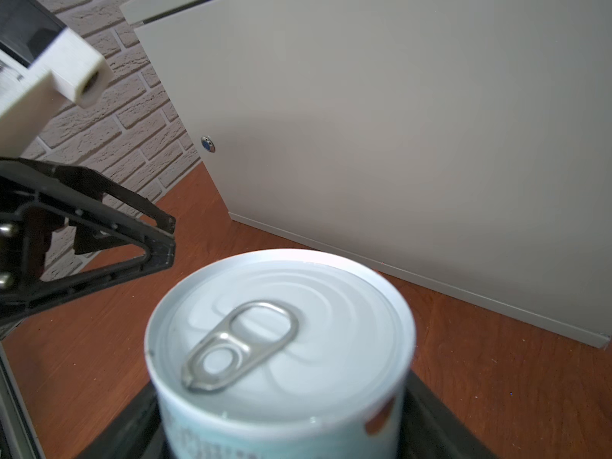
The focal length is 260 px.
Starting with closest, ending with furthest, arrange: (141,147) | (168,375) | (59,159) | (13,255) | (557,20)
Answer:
(168,375) < (13,255) < (557,20) < (59,159) < (141,147)

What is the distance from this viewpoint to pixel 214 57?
0.900 feet

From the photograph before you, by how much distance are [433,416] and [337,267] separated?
0.150 ft

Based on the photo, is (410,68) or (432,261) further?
(432,261)

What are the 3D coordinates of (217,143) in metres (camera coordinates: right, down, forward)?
(-0.137, -0.124, 0.382)

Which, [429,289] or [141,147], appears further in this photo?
[141,147]

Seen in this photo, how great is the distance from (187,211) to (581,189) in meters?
0.620

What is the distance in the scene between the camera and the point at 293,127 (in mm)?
287

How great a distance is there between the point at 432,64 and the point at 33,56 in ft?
0.789

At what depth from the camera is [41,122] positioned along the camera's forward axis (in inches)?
5.15

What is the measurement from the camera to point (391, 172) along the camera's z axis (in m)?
0.265

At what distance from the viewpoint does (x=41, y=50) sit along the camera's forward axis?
0.394 feet

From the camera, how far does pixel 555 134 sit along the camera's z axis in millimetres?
184

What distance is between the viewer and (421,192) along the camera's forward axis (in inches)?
10.41

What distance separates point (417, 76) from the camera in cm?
19.6

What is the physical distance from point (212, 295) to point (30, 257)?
94 millimetres

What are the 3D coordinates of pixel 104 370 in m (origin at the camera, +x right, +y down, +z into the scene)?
(-0.308, 0.201, 0.369)
